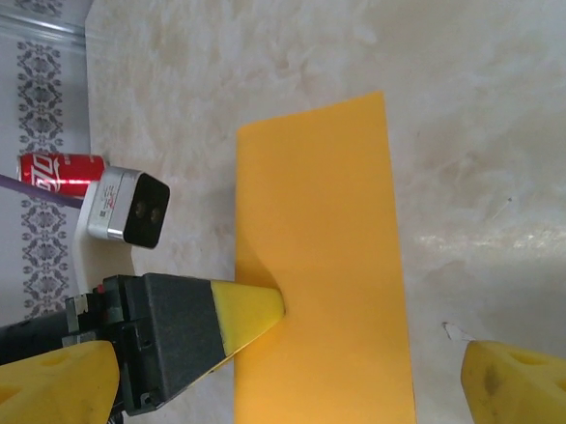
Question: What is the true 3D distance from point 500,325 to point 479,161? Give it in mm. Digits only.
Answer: 64

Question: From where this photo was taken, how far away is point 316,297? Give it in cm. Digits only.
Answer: 21.6

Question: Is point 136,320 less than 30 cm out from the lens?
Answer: yes

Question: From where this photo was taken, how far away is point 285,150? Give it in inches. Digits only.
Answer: 9.6

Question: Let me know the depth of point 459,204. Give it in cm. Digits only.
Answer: 15.6

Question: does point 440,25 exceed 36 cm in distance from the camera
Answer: no

